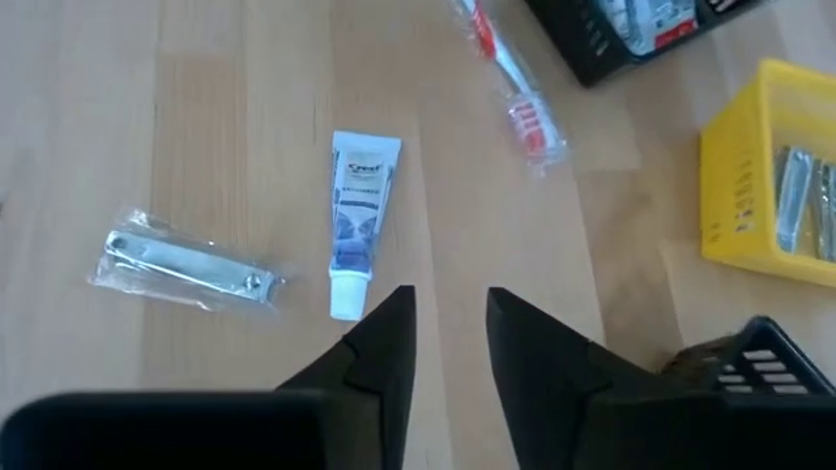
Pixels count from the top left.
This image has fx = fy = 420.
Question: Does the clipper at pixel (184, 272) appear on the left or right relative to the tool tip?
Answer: left

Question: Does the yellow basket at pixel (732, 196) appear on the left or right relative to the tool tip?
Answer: right

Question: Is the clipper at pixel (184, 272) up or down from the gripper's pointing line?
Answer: down

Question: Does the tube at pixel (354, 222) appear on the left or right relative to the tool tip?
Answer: left

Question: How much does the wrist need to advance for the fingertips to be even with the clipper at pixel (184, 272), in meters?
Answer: 0.083 meters

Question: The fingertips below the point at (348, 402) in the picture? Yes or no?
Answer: no

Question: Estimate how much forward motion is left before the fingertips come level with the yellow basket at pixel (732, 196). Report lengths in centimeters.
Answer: 12.9 centimeters

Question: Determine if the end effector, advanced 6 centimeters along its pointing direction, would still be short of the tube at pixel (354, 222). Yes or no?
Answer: yes

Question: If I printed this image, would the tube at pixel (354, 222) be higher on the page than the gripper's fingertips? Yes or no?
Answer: yes

